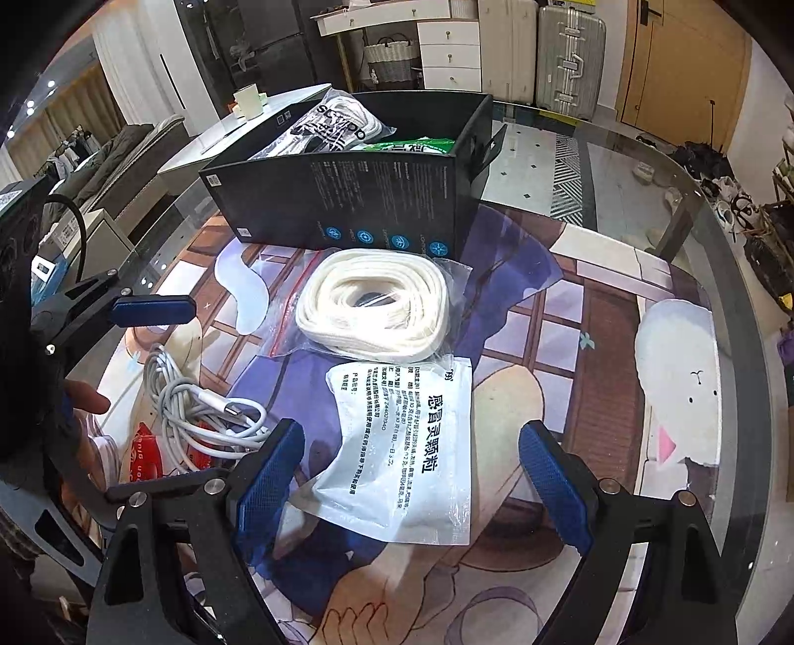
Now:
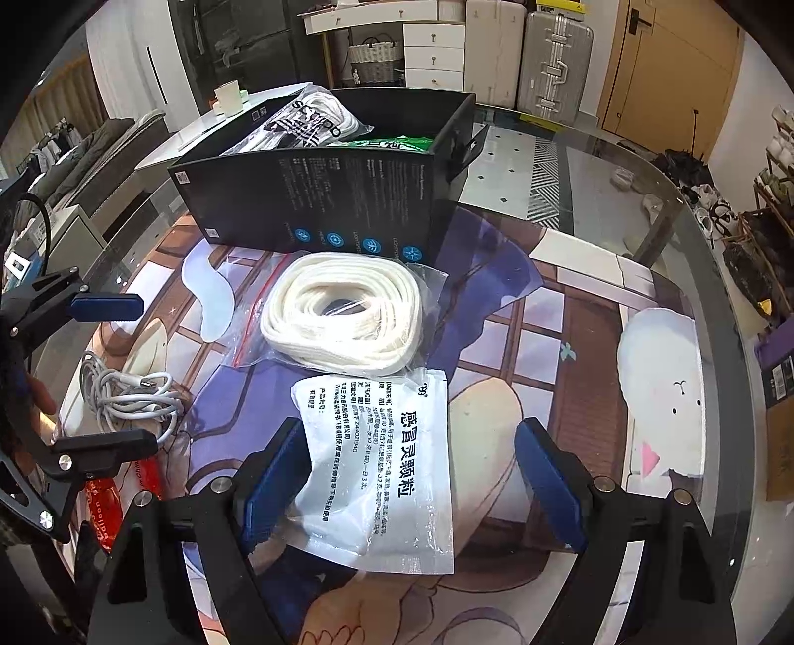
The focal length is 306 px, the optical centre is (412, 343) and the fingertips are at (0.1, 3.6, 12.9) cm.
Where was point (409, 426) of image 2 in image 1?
[435, 408]
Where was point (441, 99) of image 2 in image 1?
[460, 100]
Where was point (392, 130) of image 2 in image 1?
[415, 131]
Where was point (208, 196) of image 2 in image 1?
[239, 197]
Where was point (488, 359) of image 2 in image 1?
[511, 348]
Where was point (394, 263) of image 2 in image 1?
[422, 258]
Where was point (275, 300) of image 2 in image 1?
[309, 294]
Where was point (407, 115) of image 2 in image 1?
[428, 117]
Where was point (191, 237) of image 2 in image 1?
[223, 236]
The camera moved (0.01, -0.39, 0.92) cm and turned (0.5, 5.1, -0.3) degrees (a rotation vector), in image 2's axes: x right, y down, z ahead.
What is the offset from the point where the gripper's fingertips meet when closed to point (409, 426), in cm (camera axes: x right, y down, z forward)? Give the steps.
Same point in image 1: (435, 408)
Lens distortion: small
With the camera's turn undone = (435, 408) rotated by (-0.5, -5.1, 0.3) degrees = (407, 411)
Shift in y = 411 - 426 = -15 px
Pixels from centre = 411 - 343 = 68 px
Depth = (focal length * move down - pixels from centre * move ahead) / shift = (306 * (-0.39) - 68 * 0.92) / (-15) = (-119.34 - 62.56) / (-15) = -181.9 / (-15) = 12.1 cm
Right of the camera = (x - centre x) * depth / focal length = (409 - 412) * 12.1 / 306 = -0.1 cm
Down from the camera = (y - centre y) * depth / focal length = (426 - 343) * 12.1 / 306 = 3.3 cm
From the fingertips = (right, down, depth) - fingertips = (-0.1, 3.3, 12.1) - (0.1, 3.6, 12.9) = (-0.2, -0.3, -0.8) cm
Between the fingers? yes
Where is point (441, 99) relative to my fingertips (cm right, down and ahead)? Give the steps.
Same point in image 1: (460, 100)
Lens distortion: too large to triangulate
Estimated depth: about 15.8 cm
Right of the camera: about 2.0 cm
Down from the camera: about -16.7 cm
From the fingertips = (right, down, depth) - fingertips = (2.0, -16.7, 15.8) - (0.1, 3.6, 12.9) = (1.9, -20.3, 2.9) cm
Between the fingers? no
